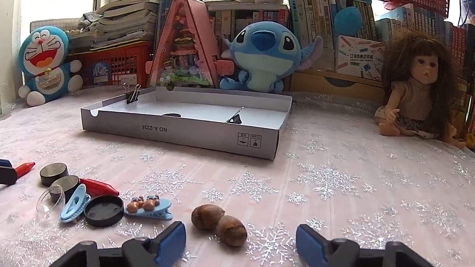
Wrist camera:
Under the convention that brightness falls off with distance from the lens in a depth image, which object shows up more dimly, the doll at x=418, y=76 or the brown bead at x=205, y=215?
the doll

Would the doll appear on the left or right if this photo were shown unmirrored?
right

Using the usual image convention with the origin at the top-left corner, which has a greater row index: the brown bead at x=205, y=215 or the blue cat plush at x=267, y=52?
the brown bead

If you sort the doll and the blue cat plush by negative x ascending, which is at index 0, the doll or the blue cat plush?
the doll

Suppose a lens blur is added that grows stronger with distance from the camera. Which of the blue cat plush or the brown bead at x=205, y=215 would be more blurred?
the blue cat plush

